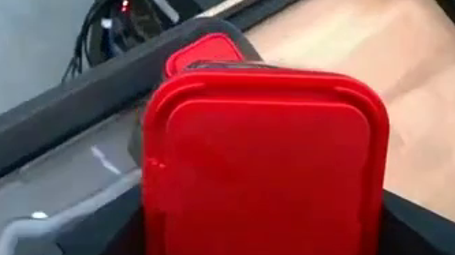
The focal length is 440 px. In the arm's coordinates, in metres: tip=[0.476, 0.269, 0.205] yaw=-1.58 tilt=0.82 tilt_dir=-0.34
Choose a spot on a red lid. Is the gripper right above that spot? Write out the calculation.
Red lid: at (261, 156)
Where the gripper would land: (248, 209)
Gap right in the picture ≈ -0.011 m (measured in the arm's xy plane; from this camera angle, the point appears right of the landing spot)
Gap up in the picture ≈ 0.002 m
Picture right, in the arm's axes = (cos(yaw), sin(yaw)) = (cos(-1.58), sin(-1.58)) = (-0.009, -1.000)
Picture up, in the arm's axes = (-sin(yaw), cos(yaw)) = (1.000, -0.009)
Move = gap right × picture right + gap up × picture up = -0.011 × (-0.009, -1.000) + 0.002 × (1.000, -0.009) = (0.002, 0.011) m
Target = tip + move = (0.476, 0.269) + (0.002, 0.011) = (0.478, 0.280) m
Length of the move = √(0.002² + 0.011²) = 0.011 m
Lined up (within 0.02 m)? 0.011 < 0.02, so yes
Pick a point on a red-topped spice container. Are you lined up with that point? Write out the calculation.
Red-topped spice container: at (261, 222)
Where the gripper would land: (248, 209)
Gap right in the picture ≈ -0.008 m (measured in the arm's xy plane; from this camera angle, the point appears right of the landing spot)
Gap up in the picture ≈ -0.009 m
Picture right, in the arm's axes = (cos(yaw), sin(yaw)) = (cos(-1.58), sin(-1.58)) = (-0.009, -1.000)
Picture up, in the arm's axes = (-sin(yaw), cos(yaw)) = (1.000, -0.009)
Move = gap right × picture right + gap up × picture up = -0.008 × (-0.009, -1.000) + (-0.009) × (1.000, -0.009) = (-0.009, 0.008) m
Target = tip + move = (0.476, 0.269) + (-0.009, 0.008) = (0.467, 0.277) m
Length of the move = √((-0.009)² + 0.008²) = 0.012 m
Lined up (within 0.02 m)? 0.012 < 0.02, so yes
